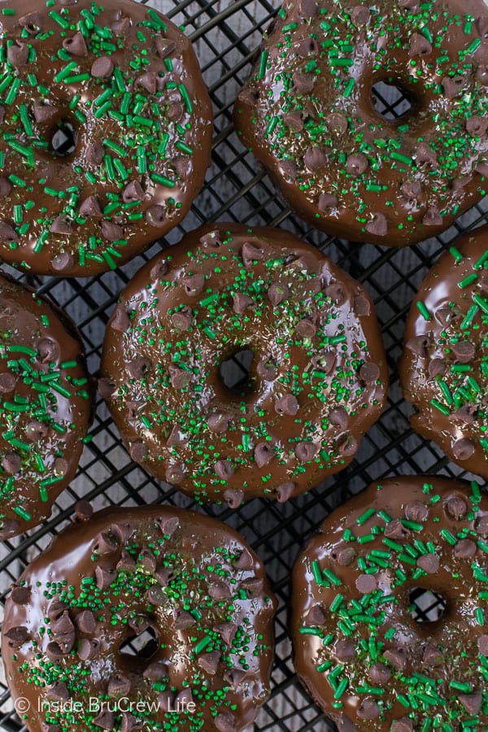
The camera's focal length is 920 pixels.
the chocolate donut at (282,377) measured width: 8.1 cm
